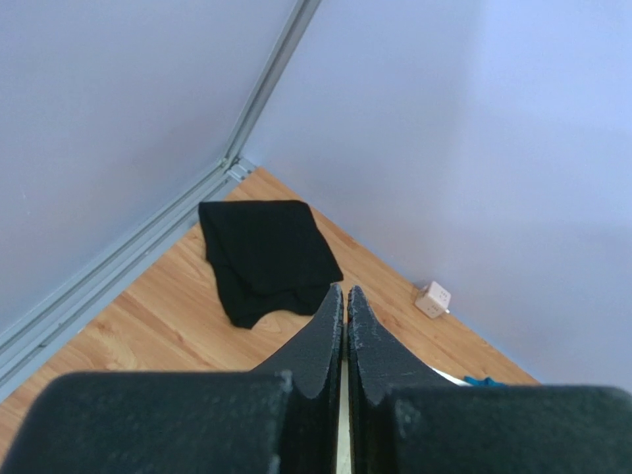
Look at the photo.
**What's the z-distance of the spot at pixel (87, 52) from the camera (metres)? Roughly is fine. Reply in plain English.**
Roughly 0.38 m from the viewpoint.

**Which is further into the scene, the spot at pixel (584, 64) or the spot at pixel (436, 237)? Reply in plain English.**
Farther: the spot at pixel (436, 237)

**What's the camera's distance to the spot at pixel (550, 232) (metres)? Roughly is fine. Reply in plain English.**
0.82 m.

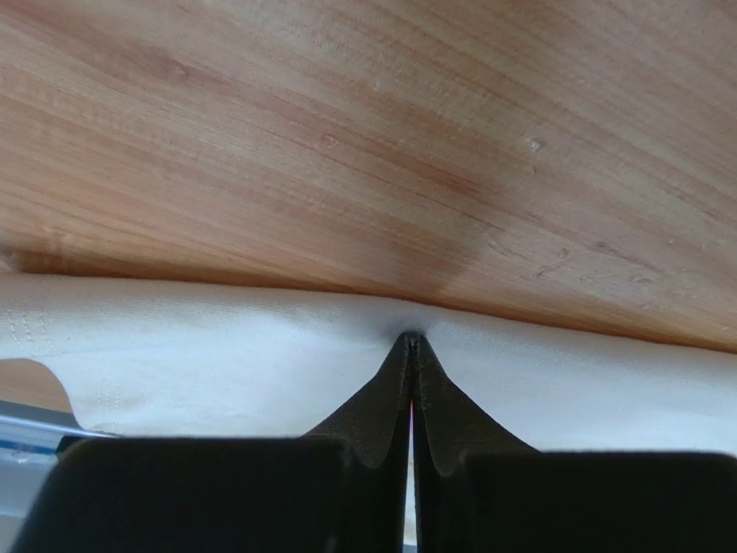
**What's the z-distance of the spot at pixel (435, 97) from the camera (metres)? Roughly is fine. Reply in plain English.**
Roughly 0.08 m from the viewpoint.

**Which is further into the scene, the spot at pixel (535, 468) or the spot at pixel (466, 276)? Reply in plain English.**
Farther: the spot at pixel (466, 276)

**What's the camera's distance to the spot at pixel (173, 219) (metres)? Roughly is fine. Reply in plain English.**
0.12 m.

